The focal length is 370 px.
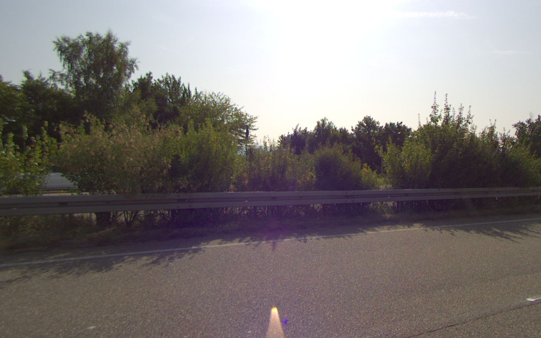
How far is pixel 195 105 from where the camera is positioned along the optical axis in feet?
117

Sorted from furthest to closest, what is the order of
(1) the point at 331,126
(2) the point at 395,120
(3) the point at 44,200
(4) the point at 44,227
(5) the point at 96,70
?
(1) the point at 331,126, (2) the point at 395,120, (5) the point at 96,70, (4) the point at 44,227, (3) the point at 44,200

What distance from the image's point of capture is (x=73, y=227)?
6.89 metres

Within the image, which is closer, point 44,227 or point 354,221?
point 44,227

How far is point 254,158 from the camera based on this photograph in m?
8.60

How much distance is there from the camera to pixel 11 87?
2321 cm

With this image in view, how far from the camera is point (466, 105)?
11108mm

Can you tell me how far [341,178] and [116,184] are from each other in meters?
5.07

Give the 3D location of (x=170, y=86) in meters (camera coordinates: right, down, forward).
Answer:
(-11.17, -8.99, 42.35)

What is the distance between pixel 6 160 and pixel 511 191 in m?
13.7

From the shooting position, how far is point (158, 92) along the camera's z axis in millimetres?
38568

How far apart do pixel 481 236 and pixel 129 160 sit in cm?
689

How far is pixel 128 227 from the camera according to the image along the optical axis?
7415 millimetres

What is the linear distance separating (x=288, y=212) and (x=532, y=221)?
6.42m

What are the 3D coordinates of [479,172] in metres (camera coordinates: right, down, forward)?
(6.30, 0.09, 10.78)

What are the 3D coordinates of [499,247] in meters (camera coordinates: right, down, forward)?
(4.07, 1.33, 6.35)

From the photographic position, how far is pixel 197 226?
7539mm

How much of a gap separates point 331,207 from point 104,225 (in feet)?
16.5

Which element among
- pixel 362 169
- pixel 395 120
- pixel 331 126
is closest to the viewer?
pixel 362 169

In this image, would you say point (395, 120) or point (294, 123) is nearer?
point (395, 120)

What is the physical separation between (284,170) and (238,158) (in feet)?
3.85

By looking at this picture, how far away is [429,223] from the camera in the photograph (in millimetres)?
8722

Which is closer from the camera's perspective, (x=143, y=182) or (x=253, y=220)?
(x=143, y=182)
